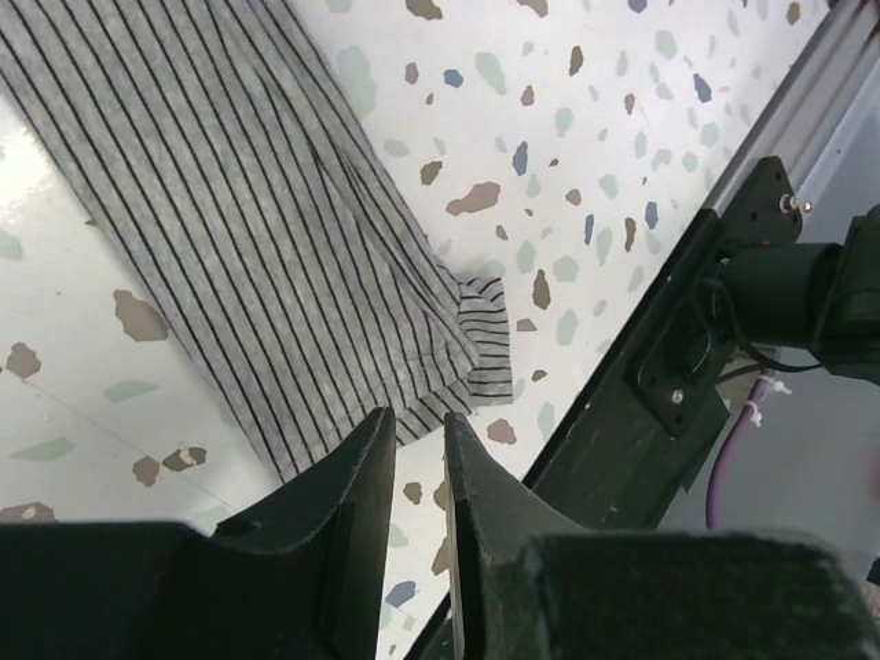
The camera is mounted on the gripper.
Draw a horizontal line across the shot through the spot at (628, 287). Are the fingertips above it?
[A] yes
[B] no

[B]

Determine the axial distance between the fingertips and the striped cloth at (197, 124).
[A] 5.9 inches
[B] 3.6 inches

[B]

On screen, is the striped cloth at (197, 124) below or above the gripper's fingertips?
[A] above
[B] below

[A]

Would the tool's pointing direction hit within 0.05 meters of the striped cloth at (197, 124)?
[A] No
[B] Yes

[A]

